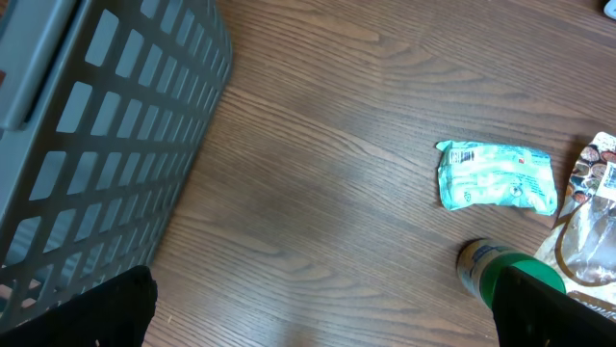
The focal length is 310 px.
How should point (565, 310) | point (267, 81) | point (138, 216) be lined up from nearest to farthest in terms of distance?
point (565, 310)
point (138, 216)
point (267, 81)

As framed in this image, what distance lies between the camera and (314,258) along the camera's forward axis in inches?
15.15

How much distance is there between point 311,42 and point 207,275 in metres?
0.316

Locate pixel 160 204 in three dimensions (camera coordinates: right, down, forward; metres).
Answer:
(-0.152, 0.031, 0.318)

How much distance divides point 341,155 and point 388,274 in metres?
0.155

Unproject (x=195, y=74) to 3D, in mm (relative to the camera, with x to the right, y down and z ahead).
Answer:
(-97, -85, 267)

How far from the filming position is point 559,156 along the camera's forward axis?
0.360 metres

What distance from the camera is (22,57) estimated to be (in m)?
0.119

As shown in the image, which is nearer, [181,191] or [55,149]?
[55,149]

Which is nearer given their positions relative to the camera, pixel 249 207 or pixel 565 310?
pixel 565 310

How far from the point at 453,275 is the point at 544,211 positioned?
120 mm

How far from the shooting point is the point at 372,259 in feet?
1.246

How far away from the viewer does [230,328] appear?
0.396m

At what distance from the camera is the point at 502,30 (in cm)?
36.1

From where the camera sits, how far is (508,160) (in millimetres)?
333

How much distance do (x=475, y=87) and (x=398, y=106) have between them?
92 millimetres

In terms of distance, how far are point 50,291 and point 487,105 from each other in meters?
0.436

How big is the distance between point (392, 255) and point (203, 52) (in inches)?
11.80

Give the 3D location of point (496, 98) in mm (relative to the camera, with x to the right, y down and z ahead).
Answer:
(219, -88, 363)

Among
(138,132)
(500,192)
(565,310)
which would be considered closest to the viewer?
(565,310)

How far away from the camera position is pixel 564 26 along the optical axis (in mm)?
356

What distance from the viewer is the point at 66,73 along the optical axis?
13.6 centimetres

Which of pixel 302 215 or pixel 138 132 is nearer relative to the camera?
pixel 138 132
